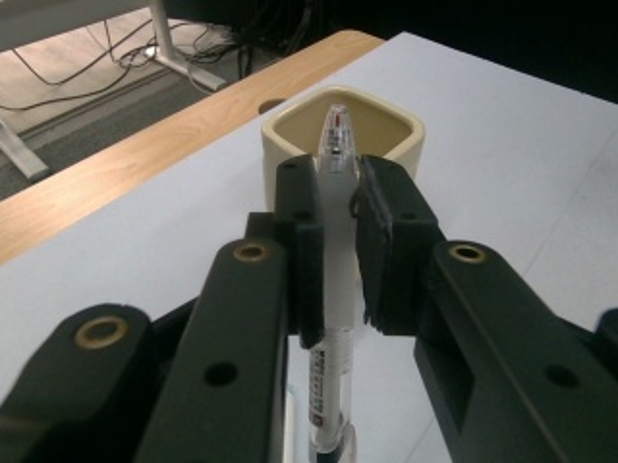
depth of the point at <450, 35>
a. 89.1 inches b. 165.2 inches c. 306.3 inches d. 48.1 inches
d.
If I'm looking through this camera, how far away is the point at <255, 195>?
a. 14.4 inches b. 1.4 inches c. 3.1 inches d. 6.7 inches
a.
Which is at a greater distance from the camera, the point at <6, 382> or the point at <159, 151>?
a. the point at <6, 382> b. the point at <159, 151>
b.
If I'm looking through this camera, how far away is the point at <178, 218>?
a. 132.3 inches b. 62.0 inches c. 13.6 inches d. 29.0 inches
c.
